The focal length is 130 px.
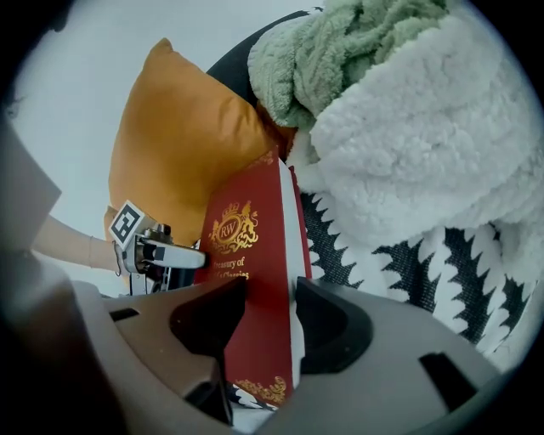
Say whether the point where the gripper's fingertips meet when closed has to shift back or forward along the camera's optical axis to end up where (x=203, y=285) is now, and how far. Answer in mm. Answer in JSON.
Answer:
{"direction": "back", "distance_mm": 42}

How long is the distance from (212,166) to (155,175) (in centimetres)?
14.0

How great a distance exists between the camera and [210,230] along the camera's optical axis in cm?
15.5

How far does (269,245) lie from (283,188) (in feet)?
0.185

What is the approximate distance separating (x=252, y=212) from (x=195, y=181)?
0.190 meters

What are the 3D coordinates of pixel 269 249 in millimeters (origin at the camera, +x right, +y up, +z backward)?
(-2, -28, -106)

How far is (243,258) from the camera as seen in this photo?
116 millimetres

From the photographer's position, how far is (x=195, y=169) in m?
0.222

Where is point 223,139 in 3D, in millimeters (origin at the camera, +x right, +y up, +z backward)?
(-85, 134, -198)

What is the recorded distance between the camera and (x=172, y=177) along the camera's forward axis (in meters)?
0.225

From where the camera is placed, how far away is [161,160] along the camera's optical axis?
20.0 cm

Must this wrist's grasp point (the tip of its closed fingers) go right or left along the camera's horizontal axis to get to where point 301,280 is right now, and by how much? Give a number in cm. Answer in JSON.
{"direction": "right", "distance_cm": 2.7}

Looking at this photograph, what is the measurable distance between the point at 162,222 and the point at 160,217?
0.014 m

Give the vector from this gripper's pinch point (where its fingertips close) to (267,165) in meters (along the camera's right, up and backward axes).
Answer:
(0.001, 0.111, -0.033)

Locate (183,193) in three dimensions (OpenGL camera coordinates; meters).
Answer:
(-0.198, 0.051, -0.251)

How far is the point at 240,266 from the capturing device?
0.114 metres

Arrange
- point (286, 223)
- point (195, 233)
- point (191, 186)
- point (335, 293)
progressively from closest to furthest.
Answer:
point (335, 293) < point (286, 223) < point (191, 186) < point (195, 233)

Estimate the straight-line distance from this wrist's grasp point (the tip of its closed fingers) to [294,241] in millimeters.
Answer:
41

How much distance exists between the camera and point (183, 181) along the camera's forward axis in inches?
9.19

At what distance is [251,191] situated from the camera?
139mm

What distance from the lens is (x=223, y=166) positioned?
8.87 inches

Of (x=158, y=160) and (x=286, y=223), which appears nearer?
(x=286, y=223)

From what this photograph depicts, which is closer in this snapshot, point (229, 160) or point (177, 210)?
point (229, 160)

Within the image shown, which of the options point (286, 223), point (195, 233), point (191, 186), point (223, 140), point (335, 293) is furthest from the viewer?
point (195, 233)

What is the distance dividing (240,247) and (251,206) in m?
0.043

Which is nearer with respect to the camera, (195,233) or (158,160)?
(158,160)

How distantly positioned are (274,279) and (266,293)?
14mm
